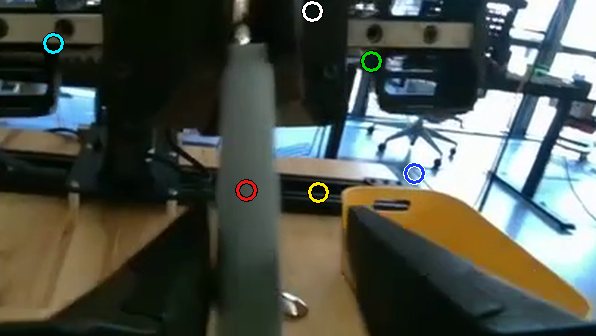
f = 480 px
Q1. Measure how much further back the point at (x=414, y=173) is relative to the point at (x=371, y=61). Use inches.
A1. 121.0 inches

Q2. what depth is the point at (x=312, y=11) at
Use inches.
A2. 5.7 inches

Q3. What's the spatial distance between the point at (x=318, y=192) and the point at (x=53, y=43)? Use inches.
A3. 20.3 inches

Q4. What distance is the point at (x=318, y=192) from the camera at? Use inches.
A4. 25.4 inches

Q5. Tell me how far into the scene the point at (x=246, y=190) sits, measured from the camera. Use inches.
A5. 3.5 inches

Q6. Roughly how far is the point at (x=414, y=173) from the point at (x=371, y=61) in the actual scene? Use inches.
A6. 124.4 inches

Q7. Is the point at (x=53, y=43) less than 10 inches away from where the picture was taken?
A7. Yes

